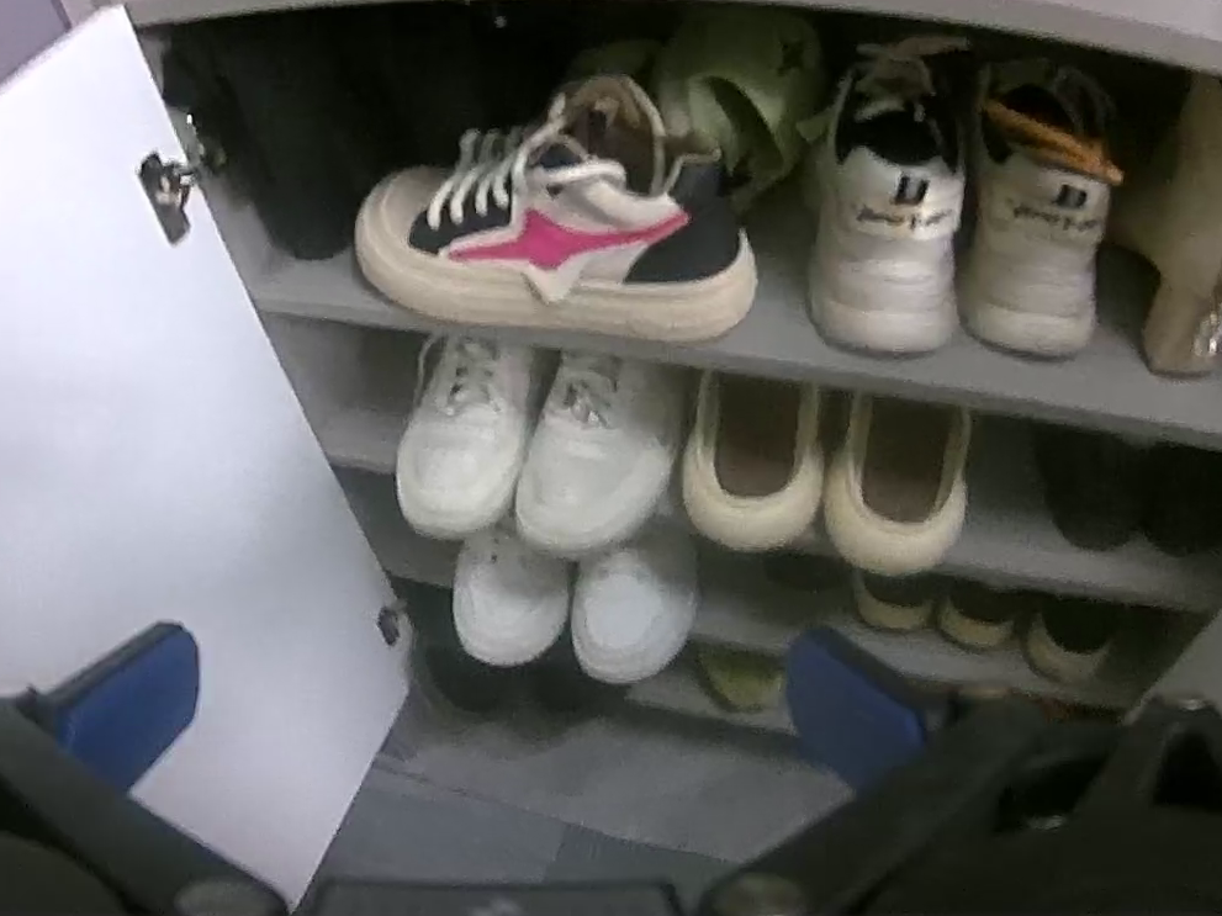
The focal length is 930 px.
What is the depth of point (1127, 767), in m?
0.069
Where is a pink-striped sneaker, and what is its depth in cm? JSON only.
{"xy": [581, 222], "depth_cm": 48.5}
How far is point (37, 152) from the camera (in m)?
0.427
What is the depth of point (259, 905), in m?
0.060
